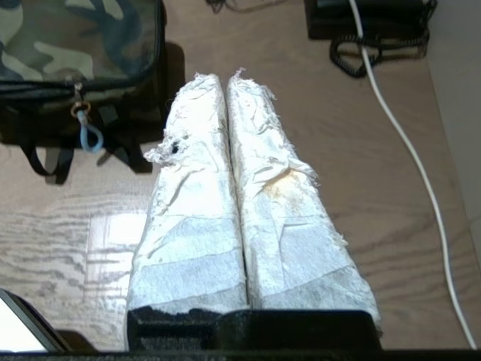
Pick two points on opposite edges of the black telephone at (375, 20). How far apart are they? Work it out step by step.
Real size ≈ 21.5 cm
Endpoints: (306, 17), (427, 23)
Size in pixels = √((427 - 306)² + (23 - 17)²) = 121 px
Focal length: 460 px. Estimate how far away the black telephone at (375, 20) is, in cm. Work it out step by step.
Distance from the camera = focal length · real size / size in pixels = 460 · 21.5 / 121 = 81.7 cm
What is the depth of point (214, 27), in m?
0.901
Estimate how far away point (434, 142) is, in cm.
77.2
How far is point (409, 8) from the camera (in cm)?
81.5
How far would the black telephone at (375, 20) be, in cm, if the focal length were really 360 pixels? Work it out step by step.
Distance from the camera = focal length · real size / size in pixels = 360 · 21.5 / 121 = 64.0 cm
